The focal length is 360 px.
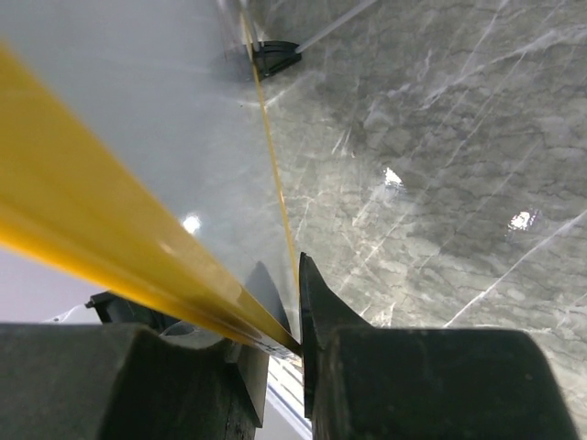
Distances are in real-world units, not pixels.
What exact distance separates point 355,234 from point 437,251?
0.243 ft

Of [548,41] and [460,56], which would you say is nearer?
[548,41]

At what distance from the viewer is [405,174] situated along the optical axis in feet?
0.862

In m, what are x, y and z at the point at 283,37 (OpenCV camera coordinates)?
(-0.015, -0.161, 0.318)

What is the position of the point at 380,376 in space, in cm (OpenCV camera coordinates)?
(0.7, 1.4, 3.1)

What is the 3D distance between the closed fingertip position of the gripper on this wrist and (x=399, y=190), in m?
0.149

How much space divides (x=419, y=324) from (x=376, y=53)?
0.207m

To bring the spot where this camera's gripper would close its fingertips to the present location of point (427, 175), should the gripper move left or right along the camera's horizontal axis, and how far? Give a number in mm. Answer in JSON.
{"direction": "right", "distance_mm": 94}

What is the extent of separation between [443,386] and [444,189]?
0.233 m

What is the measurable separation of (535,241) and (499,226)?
21 mm

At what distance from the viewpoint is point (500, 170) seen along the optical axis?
216 millimetres

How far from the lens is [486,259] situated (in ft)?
0.766

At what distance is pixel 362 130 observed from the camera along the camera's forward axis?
0.281 metres

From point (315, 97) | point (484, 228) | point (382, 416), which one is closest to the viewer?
point (382, 416)

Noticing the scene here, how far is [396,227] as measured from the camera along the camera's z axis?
27.8 cm

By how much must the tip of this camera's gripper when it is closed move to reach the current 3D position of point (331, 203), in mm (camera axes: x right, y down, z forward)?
(33, -32, 173)

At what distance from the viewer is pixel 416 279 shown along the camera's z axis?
275mm

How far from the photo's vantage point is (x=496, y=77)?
0.676 ft

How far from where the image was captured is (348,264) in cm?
32.3

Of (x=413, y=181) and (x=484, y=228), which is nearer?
(x=484, y=228)

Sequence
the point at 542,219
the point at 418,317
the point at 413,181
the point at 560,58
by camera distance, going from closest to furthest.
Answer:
the point at 560,58, the point at 542,219, the point at 413,181, the point at 418,317

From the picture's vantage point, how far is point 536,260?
0.212 meters

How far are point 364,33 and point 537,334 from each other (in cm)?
23.3

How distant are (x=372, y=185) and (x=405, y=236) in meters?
0.048

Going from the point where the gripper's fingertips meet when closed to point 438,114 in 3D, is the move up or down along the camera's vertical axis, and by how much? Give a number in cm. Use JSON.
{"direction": "up", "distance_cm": 8.7}

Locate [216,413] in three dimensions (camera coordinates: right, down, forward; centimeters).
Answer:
(-1.2, 2.9, 5.3)

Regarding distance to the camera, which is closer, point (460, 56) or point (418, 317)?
point (460, 56)
